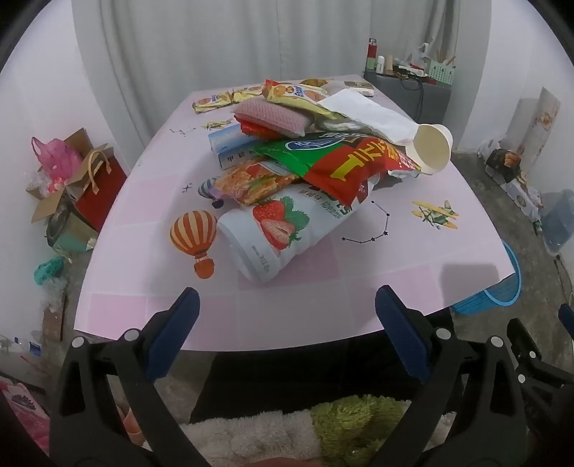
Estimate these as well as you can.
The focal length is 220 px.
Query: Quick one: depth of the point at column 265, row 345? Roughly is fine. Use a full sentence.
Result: In this image, the depth of the point at column 265, row 345 is roughly 17 cm.
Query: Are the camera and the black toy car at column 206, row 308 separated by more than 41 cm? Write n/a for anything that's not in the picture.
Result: n/a
